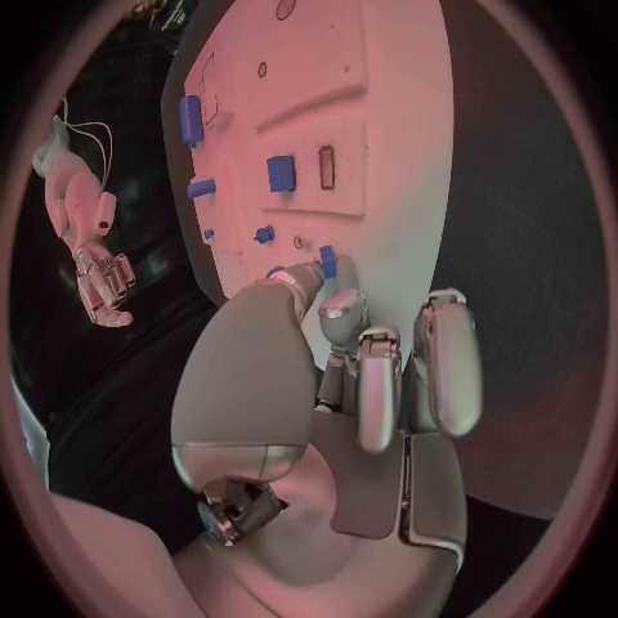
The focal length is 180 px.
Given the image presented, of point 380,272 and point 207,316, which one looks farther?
point 207,316

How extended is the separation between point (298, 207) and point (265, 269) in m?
0.10

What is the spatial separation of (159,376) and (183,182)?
0.67m

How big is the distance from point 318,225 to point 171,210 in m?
1.09

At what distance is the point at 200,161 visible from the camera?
0.22 m

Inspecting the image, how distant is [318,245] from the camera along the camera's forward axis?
0.15 metres

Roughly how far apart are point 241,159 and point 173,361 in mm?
807

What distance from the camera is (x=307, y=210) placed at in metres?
0.13

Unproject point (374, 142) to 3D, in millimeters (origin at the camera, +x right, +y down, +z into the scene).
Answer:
(38, -80, 84)

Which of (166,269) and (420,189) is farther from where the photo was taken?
(166,269)

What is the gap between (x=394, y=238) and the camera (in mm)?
104

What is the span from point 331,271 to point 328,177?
0.182 feet

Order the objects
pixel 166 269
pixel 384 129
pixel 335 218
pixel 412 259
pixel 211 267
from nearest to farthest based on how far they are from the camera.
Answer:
pixel 384 129, pixel 412 259, pixel 335 218, pixel 211 267, pixel 166 269

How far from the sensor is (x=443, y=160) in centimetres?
6.6

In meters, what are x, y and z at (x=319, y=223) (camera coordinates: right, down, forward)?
(0.007, -0.054, 0.136)

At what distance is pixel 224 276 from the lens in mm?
330

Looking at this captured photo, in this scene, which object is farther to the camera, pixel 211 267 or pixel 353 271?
pixel 211 267

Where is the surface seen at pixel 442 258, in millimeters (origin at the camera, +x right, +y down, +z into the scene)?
(81, -25, 89)

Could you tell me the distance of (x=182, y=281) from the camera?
3.124 ft

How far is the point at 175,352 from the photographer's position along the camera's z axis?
27.01 inches

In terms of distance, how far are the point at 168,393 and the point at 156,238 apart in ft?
2.32

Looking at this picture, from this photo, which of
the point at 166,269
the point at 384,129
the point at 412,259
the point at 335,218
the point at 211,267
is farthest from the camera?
the point at 166,269

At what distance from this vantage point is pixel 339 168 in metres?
0.10
